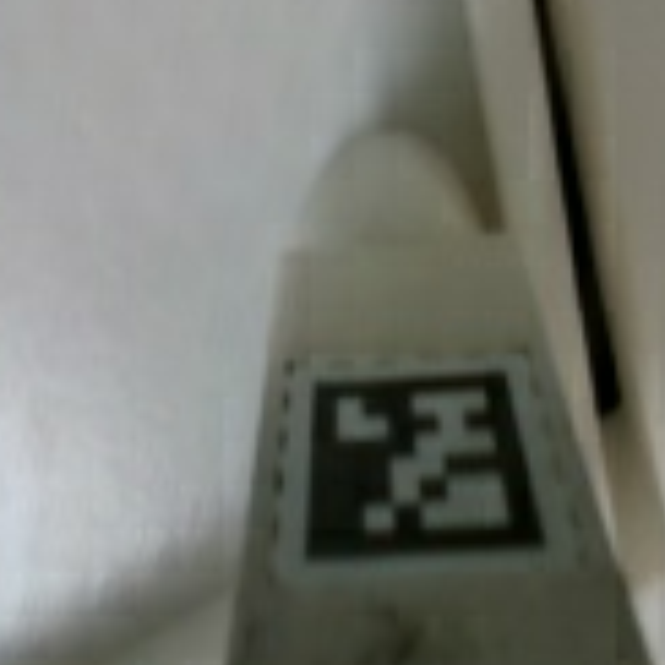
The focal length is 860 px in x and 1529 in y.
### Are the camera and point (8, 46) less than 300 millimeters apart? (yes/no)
Yes

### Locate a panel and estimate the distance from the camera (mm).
(73, 138), 132 millimeters

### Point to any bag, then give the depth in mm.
I can't spot any bag.

